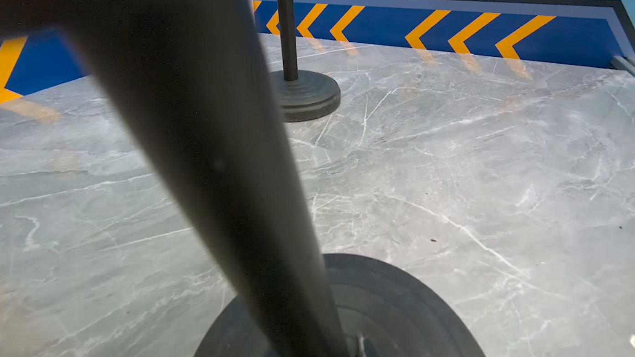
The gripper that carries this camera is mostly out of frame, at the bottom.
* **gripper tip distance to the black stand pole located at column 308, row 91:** 11 inches
